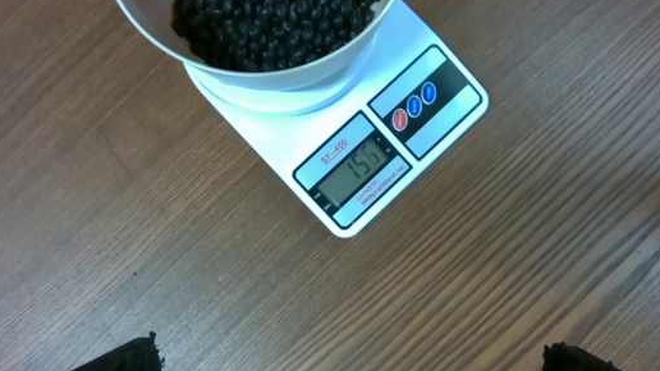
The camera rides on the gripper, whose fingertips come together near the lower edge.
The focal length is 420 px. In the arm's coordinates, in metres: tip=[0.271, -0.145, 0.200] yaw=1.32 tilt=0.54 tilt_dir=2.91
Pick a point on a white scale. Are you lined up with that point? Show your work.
White scale: pixel (349, 136)
Where the gripper would land: (364, 286)
Offset right in the image: about -0.012 m
Offset up in the image: about 0.106 m
Image right, in the arm's axes = (cos(yaw), sin(yaw)) = (cos(1.32), sin(1.32)) = (0.248, 0.969)
Image up, in the arm's axes = (-sin(yaw), cos(yaw)) = (-0.969, 0.248)
Move = offset right * image right + offset up * image up = -0.012 * (0.248, 0.969) + 0.106 * (-0.969, 0.248) = (-0.106, 0.015) m
Goal = tip + move = (0.271, -0.145) + (-0.106, 0.015) = (0.165, -0.130) m
Length of the move = sqrt((-0.106)^2 + 0.015^2) = 0.107 m
Lined up (within 0.02 m)? 0.107 >= 0.02, so no
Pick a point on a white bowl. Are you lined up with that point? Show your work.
White bowl: pixel (150, 9)
Where the gripper would land: (364, 286)
Offset right in the image: about -0.127 m
Offset up in the image: about 0.166 m
Image right, in the arm's axes = (cos(yaw), sin(yaw)) = (cos(1.32), sin(1.32)) = (0.248, 0.969)
Image up, in the arm's axes = (-sin(yaw), cos(yaw)) = (-0.969, 0.248)
Move = offset right * image right + offset up * image up = -0.127 * (0.248, 0.969) + 0.166 * (-0.969, 0.248) = (-0.192, -0.082) m
Goal = tip + move = (0.271, -0.145) + (-0.192, -0.082) = (0.079, -0.227) m
Length of the move = sqrt((-0.192)^2 + (-0.082)^2) = 0.209 m
Lined up (within 0.02 m)? 0.209 >= 0.02, so no
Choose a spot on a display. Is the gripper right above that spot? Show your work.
Display: pixel (366, 161)
Where the gripper would land: (364, 286)
Offset right in the image: about 0.001 m
Offset up in the image: about 0.089 m
Image right, in the arm's axes = (cos(yaw), sin(yaw)) = (cos(1.32), sin(1.32)) = (0.248, 0.969)
Image up, in the arm's axes = (-sin(yaw), cos(yaw)) = (-0.969, 0.248)
Move = offset right * image right + offset up * image up = 0.001 * (0.248, 0.969) + 0.089 * (-0.969, 0.248) = (-0.086, 0.023) m
Goal = tip + move = (0.271, -0.145) + (-0.086, 0.023) = (0.185, -0.122) m
Length of the move = sqrt((-0.086)^2 + 0.023^2) = 0.089 m
Lined up (within 0.02 m)? 0.089 >= 0.02, so no
